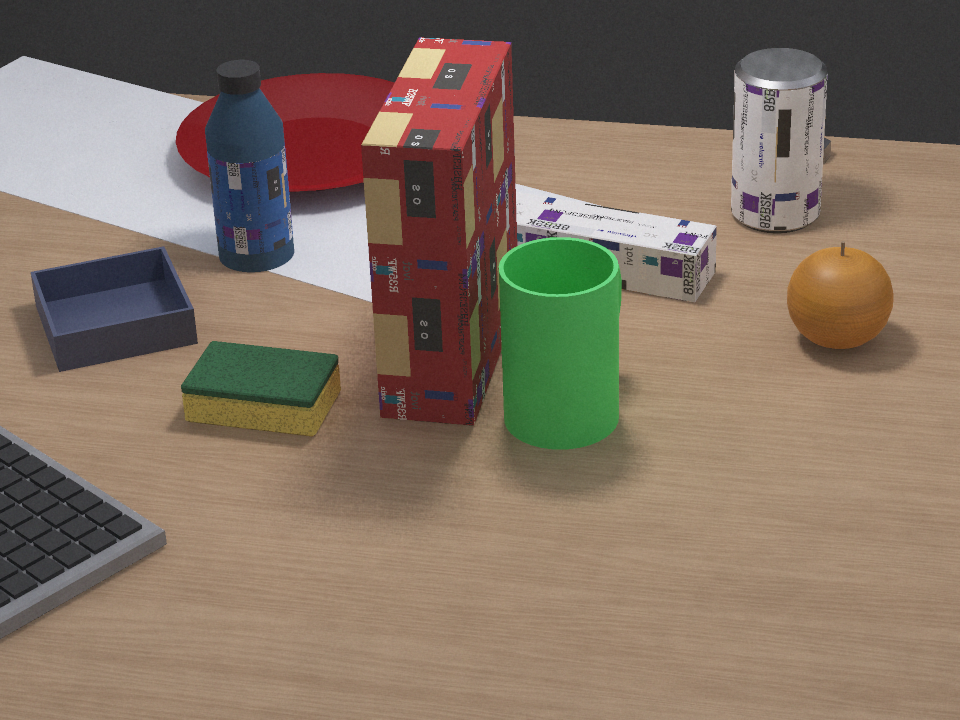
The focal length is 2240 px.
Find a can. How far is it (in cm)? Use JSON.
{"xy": [778, 139], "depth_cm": 160.0}
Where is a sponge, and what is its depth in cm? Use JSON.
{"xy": [261, 388], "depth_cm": 143.7}
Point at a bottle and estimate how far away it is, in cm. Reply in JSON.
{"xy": [248, 173], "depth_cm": 157.9}
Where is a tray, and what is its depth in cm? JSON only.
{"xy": [113, 308], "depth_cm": 158.0}
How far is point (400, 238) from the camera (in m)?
1.38
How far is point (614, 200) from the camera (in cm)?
169.7
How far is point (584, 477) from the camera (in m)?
1.39
